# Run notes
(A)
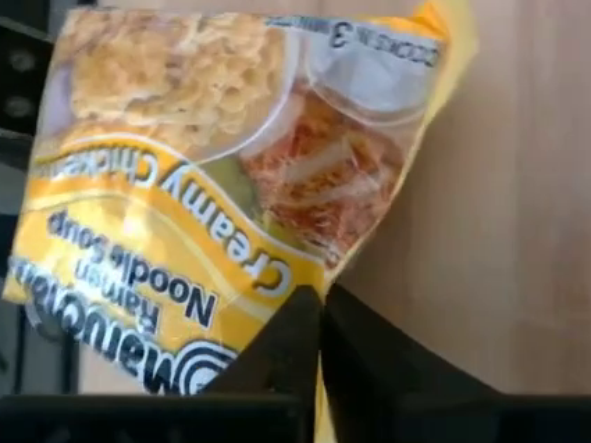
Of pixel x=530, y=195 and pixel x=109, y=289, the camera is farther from pixel x=109, y=289.
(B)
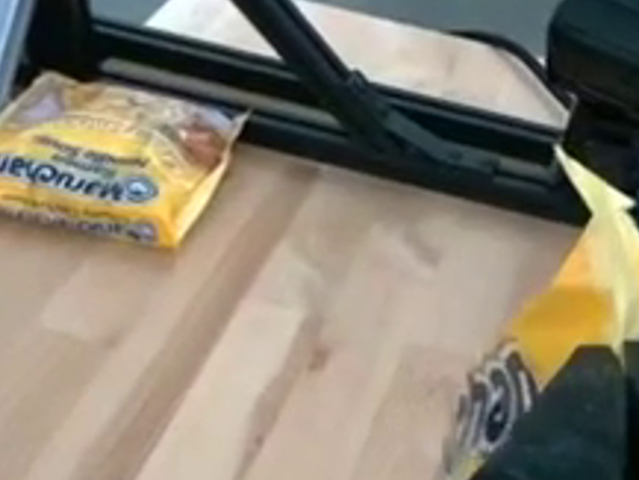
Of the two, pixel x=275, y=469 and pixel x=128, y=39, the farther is pixel x=128, y=39.
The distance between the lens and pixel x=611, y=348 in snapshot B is 10.0 centimeters.
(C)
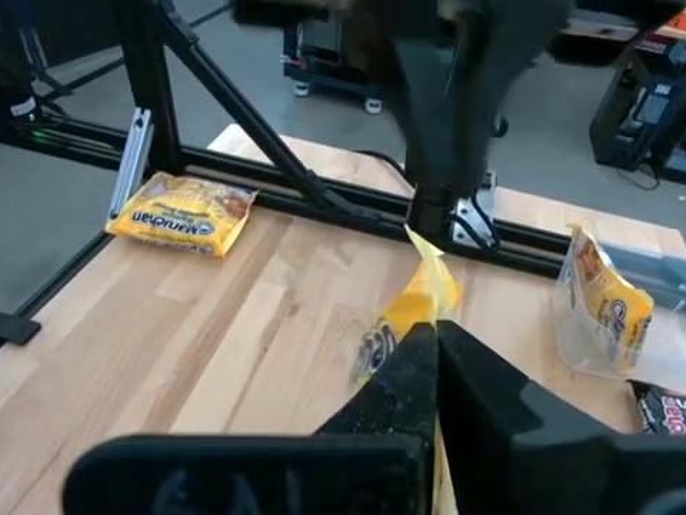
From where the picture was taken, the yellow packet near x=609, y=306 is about 42.0 centimeters away.
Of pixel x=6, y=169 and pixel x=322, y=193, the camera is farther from pixel x=6, y=169.
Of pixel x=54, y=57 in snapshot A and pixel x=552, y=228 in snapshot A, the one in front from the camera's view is pixel x=552, y=228 in snapshot A.
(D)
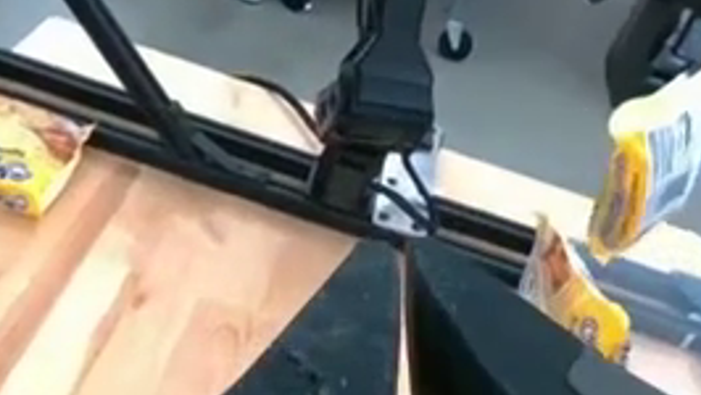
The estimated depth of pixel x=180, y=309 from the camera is 64.5 centimeters.
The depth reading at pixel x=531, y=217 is 87.3 centimeters.
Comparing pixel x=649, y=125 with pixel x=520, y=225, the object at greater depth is pixel x=520, y=225.
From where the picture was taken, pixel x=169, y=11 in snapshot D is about 263.2 centimeters away.
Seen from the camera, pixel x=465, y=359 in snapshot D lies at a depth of 7.9 centimeters.
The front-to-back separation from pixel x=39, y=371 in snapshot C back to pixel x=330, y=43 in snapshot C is 214.2 centimeters.
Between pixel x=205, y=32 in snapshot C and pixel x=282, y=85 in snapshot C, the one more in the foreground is pixel x=282, y=85 in snapshot C.
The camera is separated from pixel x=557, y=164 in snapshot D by 263.0 centimeters.
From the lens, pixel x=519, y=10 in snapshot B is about 240.7 centimeters away.
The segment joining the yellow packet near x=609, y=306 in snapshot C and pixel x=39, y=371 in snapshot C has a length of 53.1 centimeters.
